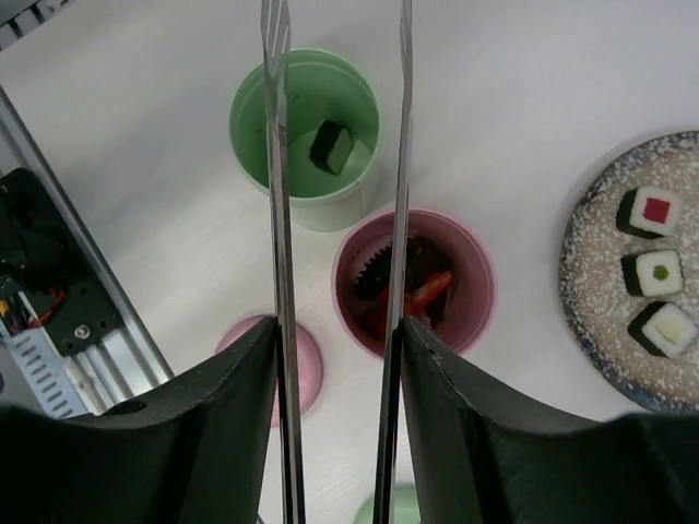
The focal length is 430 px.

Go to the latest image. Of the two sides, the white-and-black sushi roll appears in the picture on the right.
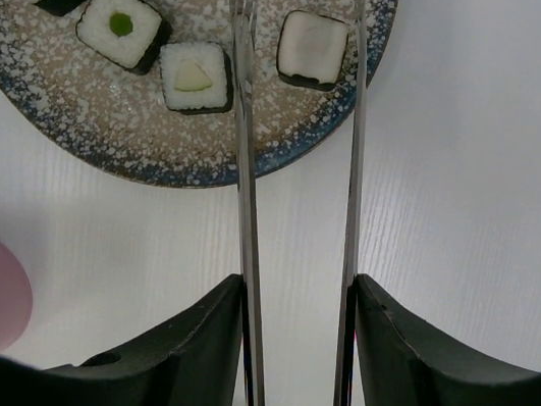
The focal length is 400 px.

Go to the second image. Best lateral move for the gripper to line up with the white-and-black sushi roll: left.
